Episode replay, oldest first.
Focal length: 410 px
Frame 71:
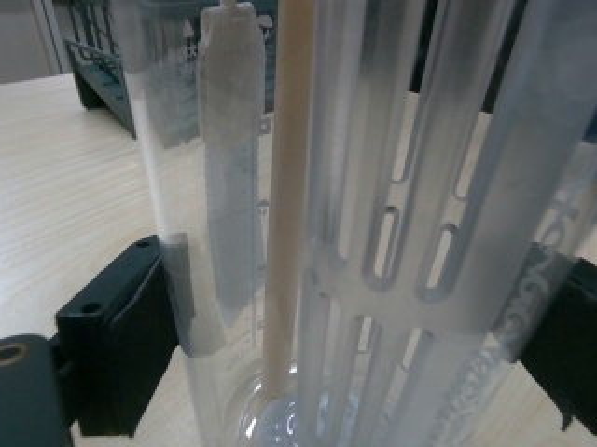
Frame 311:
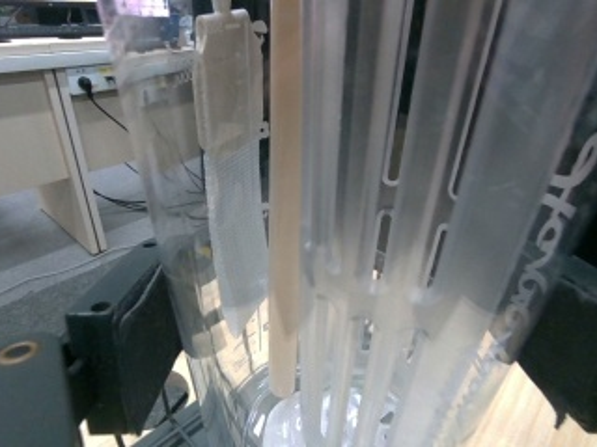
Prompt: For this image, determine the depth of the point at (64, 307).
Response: 131.5 cm

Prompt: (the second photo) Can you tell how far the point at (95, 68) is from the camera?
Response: 132.1 cm

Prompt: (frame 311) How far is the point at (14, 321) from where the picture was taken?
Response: 125.7 cm

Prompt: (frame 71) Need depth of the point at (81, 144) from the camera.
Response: 31.7 cm

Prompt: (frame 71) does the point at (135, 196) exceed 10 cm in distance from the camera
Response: yes

